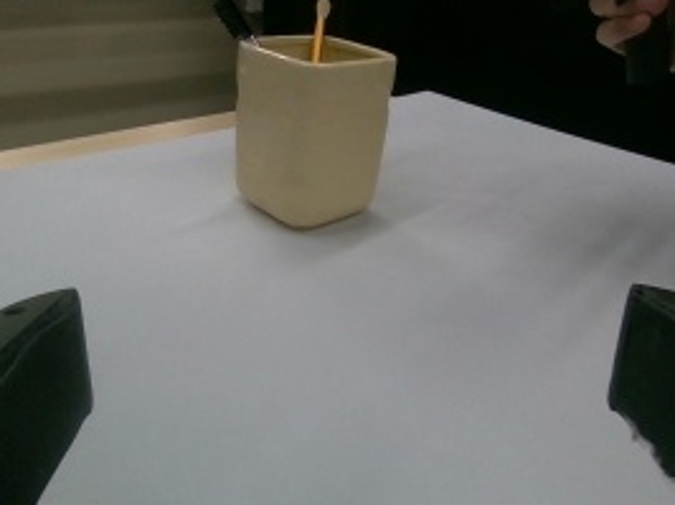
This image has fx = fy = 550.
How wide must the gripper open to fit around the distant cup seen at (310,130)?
3.9 inches, roughly.
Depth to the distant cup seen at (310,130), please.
About 12.9 inches.
